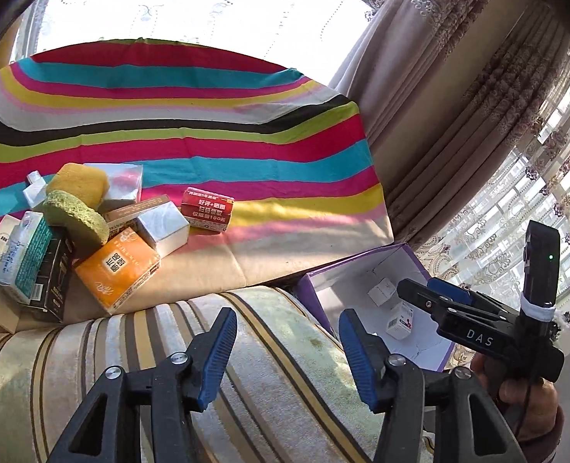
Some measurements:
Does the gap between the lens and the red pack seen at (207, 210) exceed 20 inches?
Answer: No.
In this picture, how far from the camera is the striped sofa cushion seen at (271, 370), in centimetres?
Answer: Approximately 12.9 centimetres.
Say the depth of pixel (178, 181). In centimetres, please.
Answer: Approximately 30.2 centimetres.
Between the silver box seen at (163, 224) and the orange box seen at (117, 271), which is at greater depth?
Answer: The silver box.
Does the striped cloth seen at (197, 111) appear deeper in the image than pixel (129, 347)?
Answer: Yes.
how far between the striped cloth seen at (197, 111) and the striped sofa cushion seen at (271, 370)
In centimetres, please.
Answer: Approximately 53.3 centimetres.
